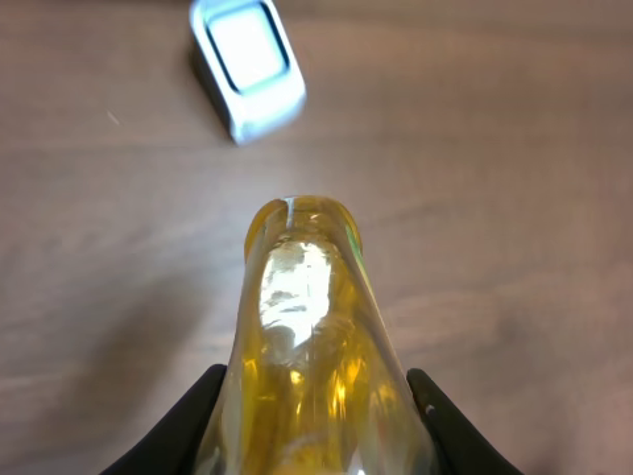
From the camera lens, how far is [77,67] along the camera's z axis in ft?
1.444

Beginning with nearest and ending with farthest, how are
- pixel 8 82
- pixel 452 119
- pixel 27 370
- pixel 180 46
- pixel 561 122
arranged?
pixel 27 370, pixel 8 82, pixel 180 46, pixel 452 119, pixel 561 122

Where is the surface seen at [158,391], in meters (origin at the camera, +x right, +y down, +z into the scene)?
(-0.156, 0.152, 0.422)

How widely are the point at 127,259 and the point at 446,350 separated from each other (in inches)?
15.20

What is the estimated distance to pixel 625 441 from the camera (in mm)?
606

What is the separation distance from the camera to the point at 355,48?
55.1 cm

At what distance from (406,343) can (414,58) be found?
37.6cm

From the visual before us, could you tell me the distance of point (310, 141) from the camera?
0.513 metres

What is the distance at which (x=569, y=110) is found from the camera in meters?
0.661

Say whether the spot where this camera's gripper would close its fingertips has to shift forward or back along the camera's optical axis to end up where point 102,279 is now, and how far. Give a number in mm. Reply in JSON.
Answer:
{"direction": "forward", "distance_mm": 325}

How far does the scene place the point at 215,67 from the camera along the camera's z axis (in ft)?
1.344

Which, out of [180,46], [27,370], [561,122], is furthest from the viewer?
[561,122]

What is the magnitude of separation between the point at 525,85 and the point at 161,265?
1.880 ft

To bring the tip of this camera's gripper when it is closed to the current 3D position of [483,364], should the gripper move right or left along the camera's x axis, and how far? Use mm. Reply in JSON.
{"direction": "right", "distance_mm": 215}

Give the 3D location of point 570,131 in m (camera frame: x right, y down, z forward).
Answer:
(0.391, -0.163, 0.655)

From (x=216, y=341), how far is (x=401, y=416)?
40.2cm

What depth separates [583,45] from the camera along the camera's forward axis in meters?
0.693

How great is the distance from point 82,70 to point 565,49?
693mm

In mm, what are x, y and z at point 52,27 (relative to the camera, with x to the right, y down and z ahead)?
(-273, -217, 438)

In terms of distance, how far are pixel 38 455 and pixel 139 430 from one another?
8.5 cm

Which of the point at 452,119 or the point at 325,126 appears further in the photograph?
the point at 452,119

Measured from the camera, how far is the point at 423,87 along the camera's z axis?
57.7 cm

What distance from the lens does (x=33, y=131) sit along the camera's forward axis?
41.9 cm

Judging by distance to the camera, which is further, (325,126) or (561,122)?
(561,122)

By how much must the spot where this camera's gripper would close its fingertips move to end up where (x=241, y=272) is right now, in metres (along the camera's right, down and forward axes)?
(-0.080, 0.004, 0.371)

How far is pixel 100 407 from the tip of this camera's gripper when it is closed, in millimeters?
391
